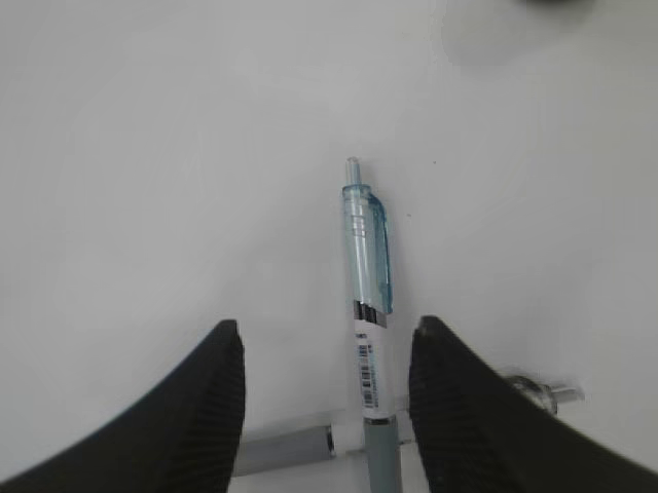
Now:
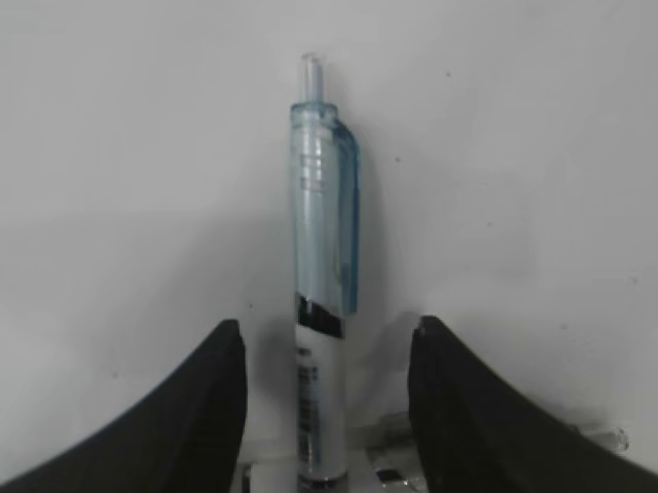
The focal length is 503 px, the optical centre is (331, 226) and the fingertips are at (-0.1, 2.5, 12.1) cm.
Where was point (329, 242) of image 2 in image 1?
[371, 267]
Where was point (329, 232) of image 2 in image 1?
[371, 261]
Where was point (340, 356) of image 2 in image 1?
[385, 338]
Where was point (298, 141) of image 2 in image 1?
[348, 207]
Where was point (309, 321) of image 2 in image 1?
[364, 316]
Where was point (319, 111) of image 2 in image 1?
[359, 189]
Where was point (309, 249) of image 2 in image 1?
[360, 271]
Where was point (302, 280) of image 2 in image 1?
[357, 291]
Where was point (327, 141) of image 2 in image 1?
[365, 206]
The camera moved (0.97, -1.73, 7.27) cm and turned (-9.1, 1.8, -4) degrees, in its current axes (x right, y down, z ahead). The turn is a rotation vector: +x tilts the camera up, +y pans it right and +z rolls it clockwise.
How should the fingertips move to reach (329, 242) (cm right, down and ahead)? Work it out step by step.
In image 1: (371, 267)
Lens distortion: small
With the camera's turn undone = (371, 267) rotated by (9.1, -1.8, 4) degrees = (355, 189)
Disparity in y = 189 - 242 = -53 px
Pixels from centre = 189 - 226 = -37 px
Depth = (focal length * move down - pixels from centre * move ahead) / disparity = (503 * (-1.73) - (-37) * 7.27) / (-53) = (-870.19 - (-268.99)) / (-53) = -601.2 / (-53) = 11.3 cm
Right of the camera = (x - centre x) * depth / focal length = (329 - 331) * 11.3 / 503 = 0.0 cm
Down from the camera = (y - centre y) * depth / focal length = (242 - 226) * 11.3 / 503 = 0.4 cm
Offset = (right, down, depth) - fingertips = (0.0, 0.4, 11.3) - (-0.1, 2.5, 12.1) = (0.1, -2.1, -0.8) cm
Between the fingers? no
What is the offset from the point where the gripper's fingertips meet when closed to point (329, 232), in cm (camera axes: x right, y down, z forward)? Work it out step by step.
In image 1: (371, 261)
Lens distortion: small
With the camera's turn undone = (371, 261) rotated by (9.1, -1.8, 4) degrees = (355, 183)
Disparity in y = 183 - 232 = -49 px
Pixels from centre = 183 - 226 = -43 px
Depth = (focal length * move down - pixels from centre * move ahead) / disparity = (503 * (-1.73) - (-43) * 7.27) / (-49) = (-870.19 - (-312.61)) / (-49) = -557.58 / (-49) = 11.4 cm
Right of the camera = (x - centre x) * depth / focal length = (329 - 331) * 11.4 / 503 = 0.0 cm
Down from the camera = (y - centre y) * depth / focal length = (232 - 226) * 11.4 / 503 = 0.1 cm
Offset = (right, down, depth) - fingertips = (0.0, 0.1, 11.4) - (-0.1, 2.5, 12.1) = (0.1, -2.4, -0.7) cm
Between the fingers? no
